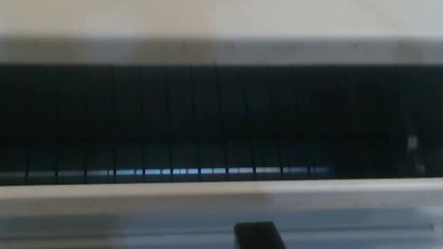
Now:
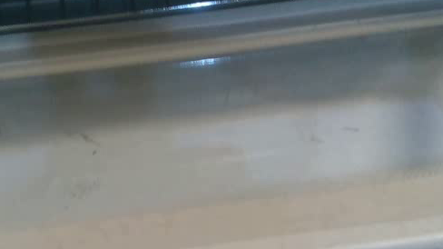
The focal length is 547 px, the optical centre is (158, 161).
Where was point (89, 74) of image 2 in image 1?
[72, 247]
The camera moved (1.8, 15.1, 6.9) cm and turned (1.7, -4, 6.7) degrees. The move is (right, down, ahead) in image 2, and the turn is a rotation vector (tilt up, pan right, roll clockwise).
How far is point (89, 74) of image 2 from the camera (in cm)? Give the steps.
In image 1: (72, 247)
Lens distortion: small
Corrected for the turn = (72, 247) rotated by (-1.7, 4, -6.7) degrees = (122, 270)
Shift in y = 270 − 74 = 196 px
Pixels from centre = 270 − 161 = 109 px
Depth = (focal length × move down − pixels from centre × move ahead) ÷ shift = (547 × 15.1 − 109 × 6.9) ÷ 196 = (8259.7 − 752.1) ÷ 196 = 7507.6 ÷ 196 = 38.3 cm
